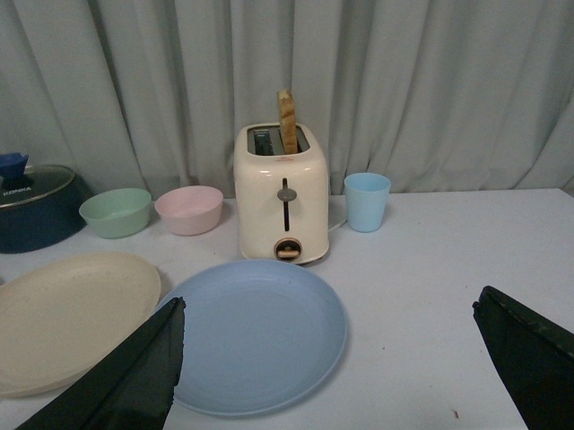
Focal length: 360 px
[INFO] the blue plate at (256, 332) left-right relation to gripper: Left
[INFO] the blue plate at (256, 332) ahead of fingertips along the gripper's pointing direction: 8.8 in
